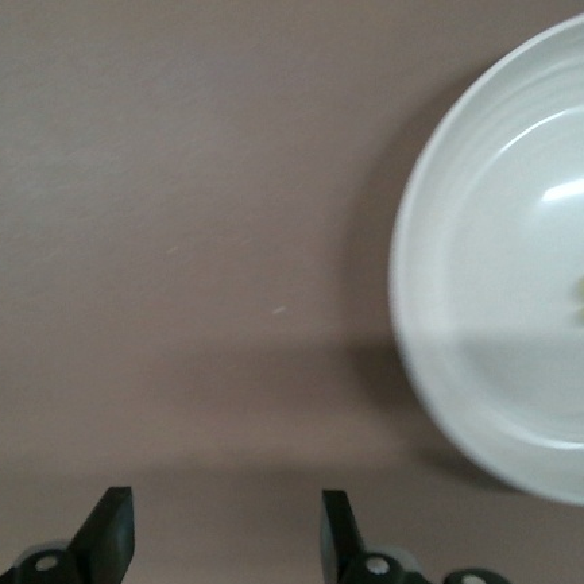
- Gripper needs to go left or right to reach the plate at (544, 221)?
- right
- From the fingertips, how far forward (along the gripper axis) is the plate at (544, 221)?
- around 68 millimetres
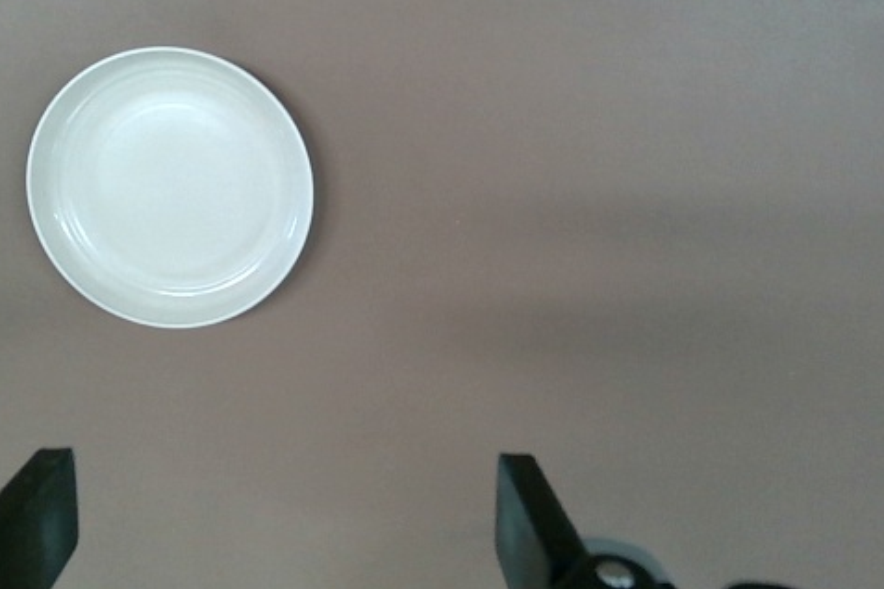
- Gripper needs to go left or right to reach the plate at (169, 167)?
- left
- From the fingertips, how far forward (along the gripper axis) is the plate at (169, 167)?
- around 356 millimetres
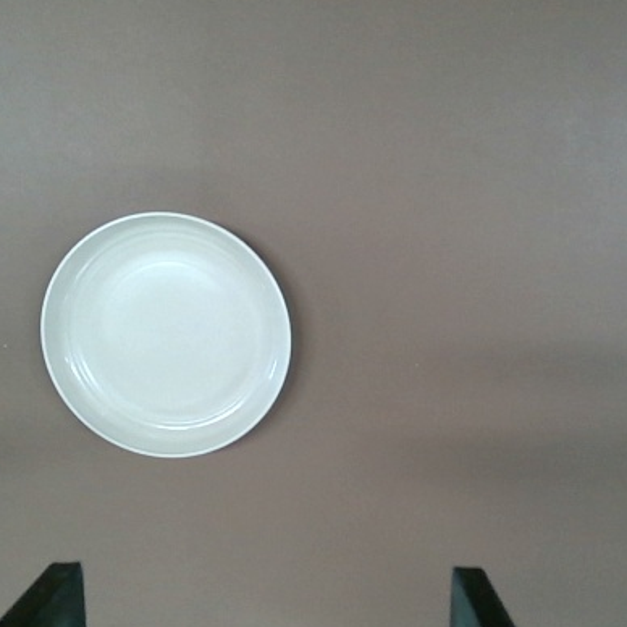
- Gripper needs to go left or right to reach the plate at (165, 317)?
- left
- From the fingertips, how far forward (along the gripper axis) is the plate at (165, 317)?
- around 356 millimetres
